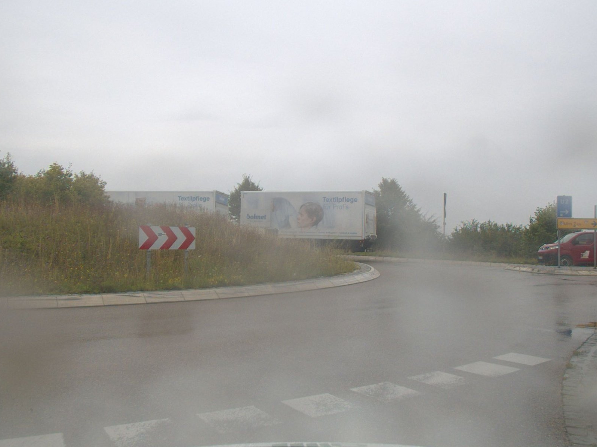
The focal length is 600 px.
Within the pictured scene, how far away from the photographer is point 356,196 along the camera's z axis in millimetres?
32276

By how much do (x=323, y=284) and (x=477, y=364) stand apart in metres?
8.27

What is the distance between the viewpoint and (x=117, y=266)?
43.4 feet

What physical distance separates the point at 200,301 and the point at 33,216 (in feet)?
22.2

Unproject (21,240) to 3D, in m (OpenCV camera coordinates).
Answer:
(-6.73, 0.40, 14.52)

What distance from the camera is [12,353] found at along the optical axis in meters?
6.94

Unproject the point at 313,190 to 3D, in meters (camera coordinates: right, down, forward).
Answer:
(0.82, -1.73, 33.29)

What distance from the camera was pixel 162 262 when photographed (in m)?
13.6

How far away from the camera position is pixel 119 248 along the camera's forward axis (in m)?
13.9

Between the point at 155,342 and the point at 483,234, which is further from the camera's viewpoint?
the point at 483,234

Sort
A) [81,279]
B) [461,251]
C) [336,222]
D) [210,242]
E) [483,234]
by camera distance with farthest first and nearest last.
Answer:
1. [483,234]
2. [461,251]
3. [336,222]
4. [210,242]
5. [81,279]

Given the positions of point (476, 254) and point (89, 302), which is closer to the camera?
point (89, 302)

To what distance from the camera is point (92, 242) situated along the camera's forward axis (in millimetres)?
13216

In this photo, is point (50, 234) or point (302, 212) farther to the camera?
point (302, 212)

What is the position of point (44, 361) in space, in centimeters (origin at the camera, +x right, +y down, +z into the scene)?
(-276, 143, 649)

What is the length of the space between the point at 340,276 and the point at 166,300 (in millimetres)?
6407

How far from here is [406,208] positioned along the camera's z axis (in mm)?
43920

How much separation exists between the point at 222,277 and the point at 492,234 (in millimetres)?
37032

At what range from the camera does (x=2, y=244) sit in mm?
14064

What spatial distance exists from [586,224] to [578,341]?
1959 centimetres

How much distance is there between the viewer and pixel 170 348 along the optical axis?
23.8ft

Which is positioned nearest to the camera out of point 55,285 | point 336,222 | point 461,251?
point 55,285

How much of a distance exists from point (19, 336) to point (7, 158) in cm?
1320
